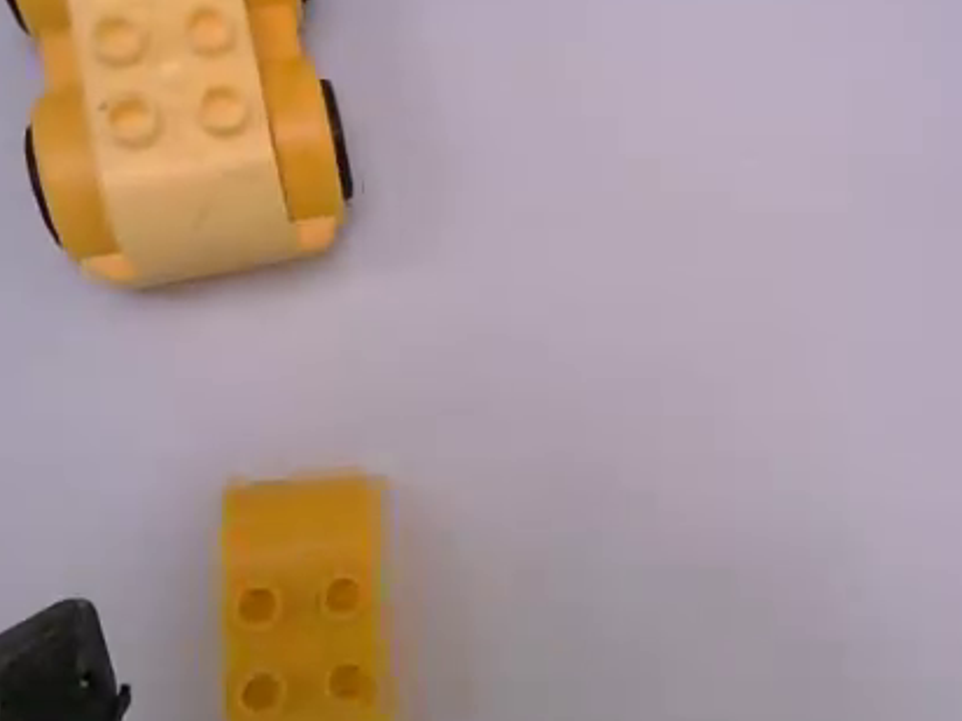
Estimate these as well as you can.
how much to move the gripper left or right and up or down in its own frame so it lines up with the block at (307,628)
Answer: left: 48 millimetres, down: 57 millimetres
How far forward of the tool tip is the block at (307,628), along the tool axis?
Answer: about 60 millimetres
